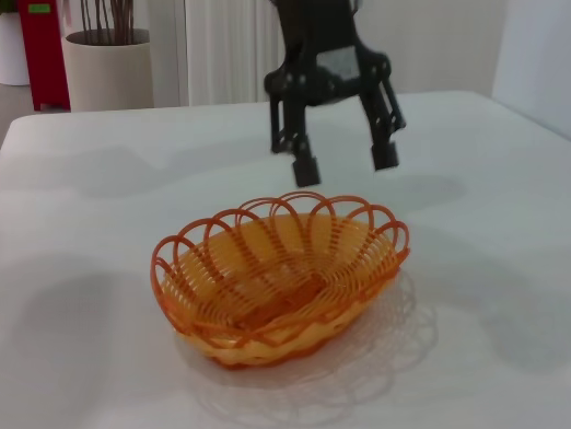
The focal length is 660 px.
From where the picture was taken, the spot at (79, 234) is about 53 centimeters away.
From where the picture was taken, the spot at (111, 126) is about 79 centimeters away.
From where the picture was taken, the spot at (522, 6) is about 82 centimeters away.
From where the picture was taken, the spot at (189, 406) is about 35 centimeters away.
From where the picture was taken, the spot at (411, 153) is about 70 centimeters away.
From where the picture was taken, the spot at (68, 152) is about 70 centimeters away.
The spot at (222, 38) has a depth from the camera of 137 centimeters.
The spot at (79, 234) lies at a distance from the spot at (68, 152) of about 20 centimeters.
